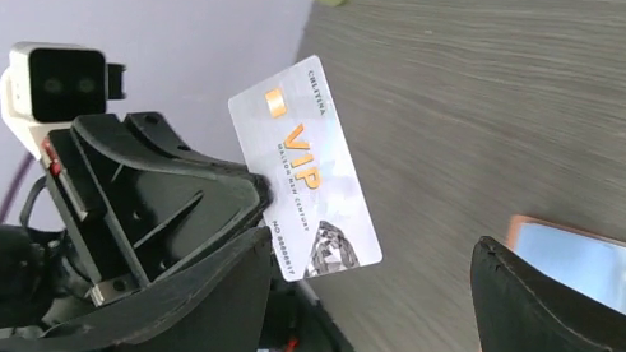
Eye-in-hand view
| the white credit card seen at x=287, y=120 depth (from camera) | 21.3cm. |
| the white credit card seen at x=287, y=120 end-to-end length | 8.8cm. |
